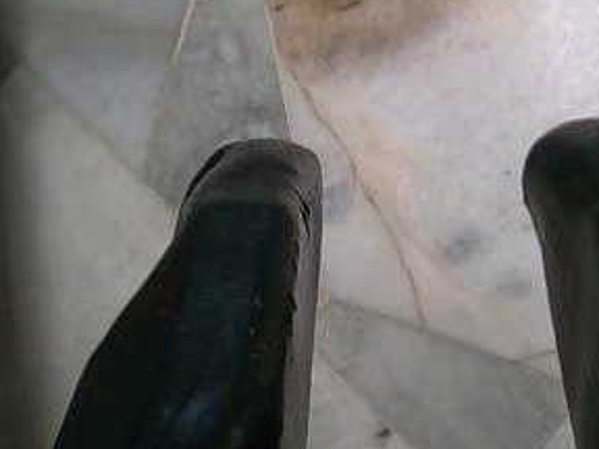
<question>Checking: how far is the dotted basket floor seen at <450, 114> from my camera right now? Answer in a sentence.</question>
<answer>I can't spot any dotted basket floor.</answer>
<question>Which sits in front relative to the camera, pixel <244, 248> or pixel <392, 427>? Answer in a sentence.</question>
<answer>That's pixel <244, 248>.</answer>
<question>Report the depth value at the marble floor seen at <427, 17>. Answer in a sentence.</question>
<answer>It's 23.8 inches away.</answer>
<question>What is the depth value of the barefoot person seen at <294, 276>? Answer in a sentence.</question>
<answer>I can't answer that: there isn't a barefoot person in the photo.</answer>
